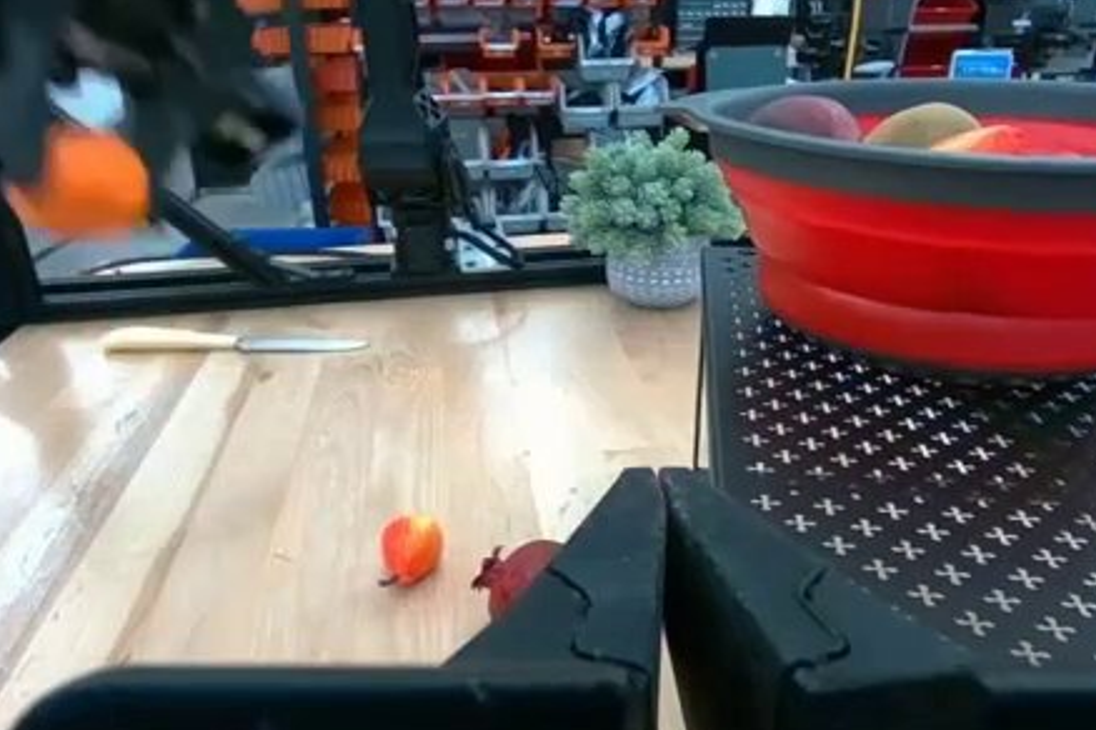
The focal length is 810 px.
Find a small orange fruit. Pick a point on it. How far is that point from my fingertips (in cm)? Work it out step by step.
Where the fingertips would meet: at (653, 498), depth ≈ 10.9 cm
Small orange fruit: at (411, 536), depth ≈ 38.9 cm
Forward = object depth − fingertip depth = 38.9 − 10.9 = 28.0 cm
Right of the fingertips ≈ -8.9 cm
Down from the fingertips ≈ 6.6 cm
Total distance = √(forward² + right² + down²) = √(28.0² + (-8.9)² + 6.6²) = 30.1 cm
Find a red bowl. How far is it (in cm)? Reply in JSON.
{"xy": [957, 261], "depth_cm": 23.0}
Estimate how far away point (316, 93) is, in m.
2.509
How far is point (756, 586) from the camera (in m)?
0.070
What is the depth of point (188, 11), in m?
0.329
